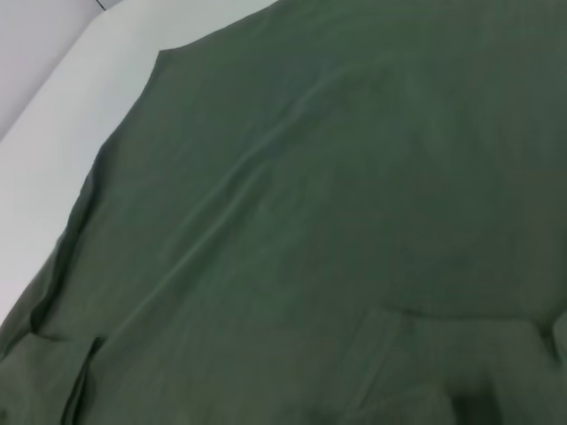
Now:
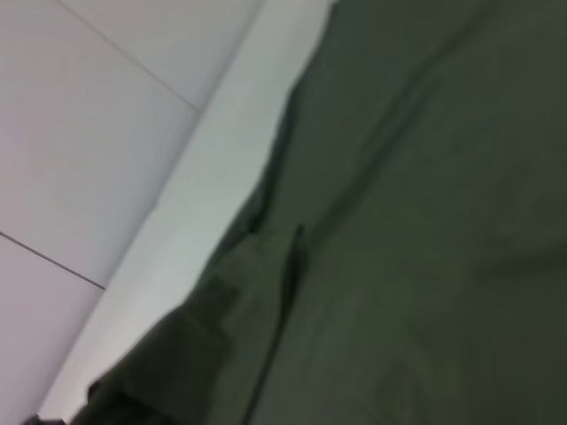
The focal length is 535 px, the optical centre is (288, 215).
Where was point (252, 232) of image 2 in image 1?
[34, 331]
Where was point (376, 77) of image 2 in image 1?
[205, 155]
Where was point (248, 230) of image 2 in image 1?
[30, 328]
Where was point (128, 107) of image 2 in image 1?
out of view
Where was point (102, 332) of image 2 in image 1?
out of view
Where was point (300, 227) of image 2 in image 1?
[98, 338]
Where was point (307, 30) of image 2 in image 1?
[131, 76]
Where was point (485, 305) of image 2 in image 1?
out of view
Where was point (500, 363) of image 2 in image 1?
out of view
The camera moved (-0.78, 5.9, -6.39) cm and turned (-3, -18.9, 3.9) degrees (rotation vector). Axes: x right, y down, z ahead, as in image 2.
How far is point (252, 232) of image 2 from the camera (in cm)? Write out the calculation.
Match in image 1: (34, 331)
Lens distortion: small
Corrected for the turn = (34, 331) rotated by (3, 18.9, -3.9) degrees = (235, 302)
Parallax in y = 302 - 232 = 70 px
Pixels from centre = 302 - 215 = 87 px
Depth = (focal length * move down - pixels from centre * move ahead) / parallax = (535 * 5.9 - 87 * (-6.39)) / 70 = (3156.5 - (-555.93)) / 70 = 3712.43 / 70 = 53.0 cm
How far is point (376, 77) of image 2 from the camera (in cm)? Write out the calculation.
Match in image 1: (205, 155)
Lens distortion: small
Corrected for the turn = (205, 155) rotated by (3, 18.9, -3.9) degrees = (378, 126)
Parallax in y = 126 - 77 = 49 px
Pixels from centre = 126 - 215 = -89 px
Depth = (focal length * move down - pixels from centre * move ahead) / parallax = (535 * 5.9 - (-89) * (-6.39)) / 49 = (3156.5 - 568.71) / 49 = 2587.79 / 49 = 52.8 cm
